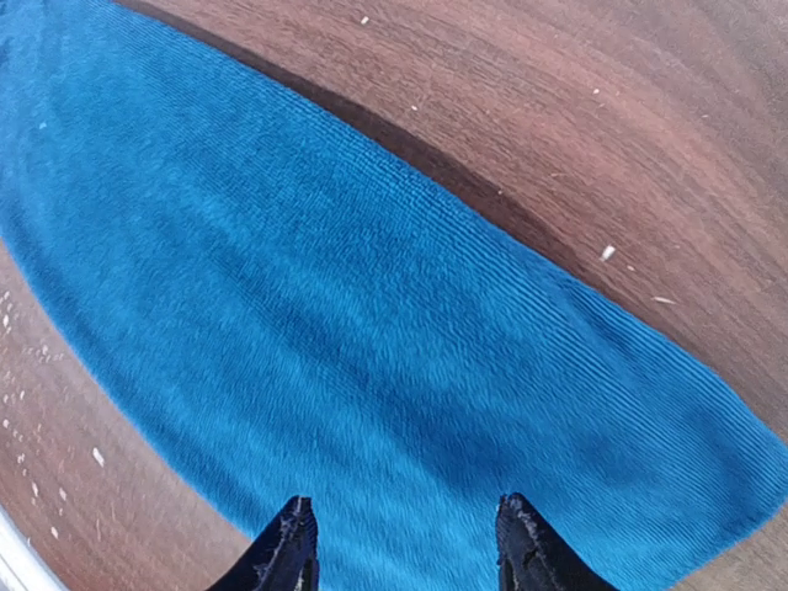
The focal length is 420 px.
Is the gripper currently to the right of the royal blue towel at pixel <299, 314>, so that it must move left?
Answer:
Yes.
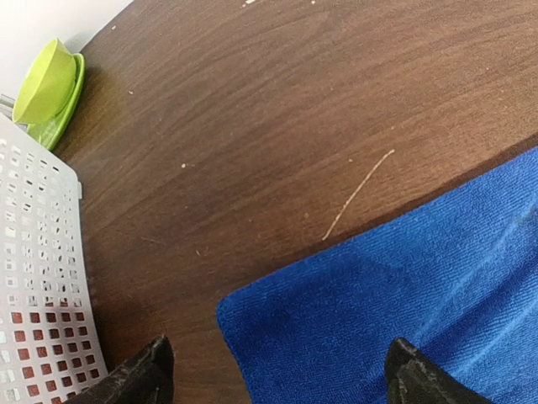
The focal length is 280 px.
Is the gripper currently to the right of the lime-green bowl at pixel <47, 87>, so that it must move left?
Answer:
Yes.
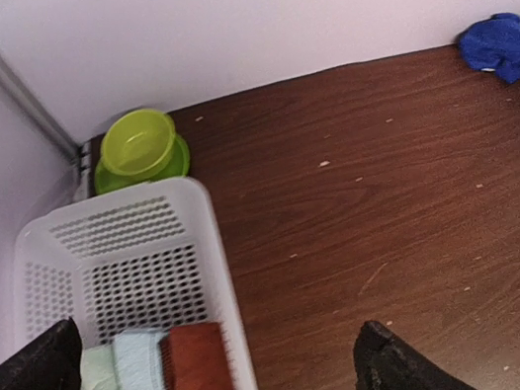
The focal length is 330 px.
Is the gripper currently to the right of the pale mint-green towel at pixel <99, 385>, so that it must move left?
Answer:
Yes.
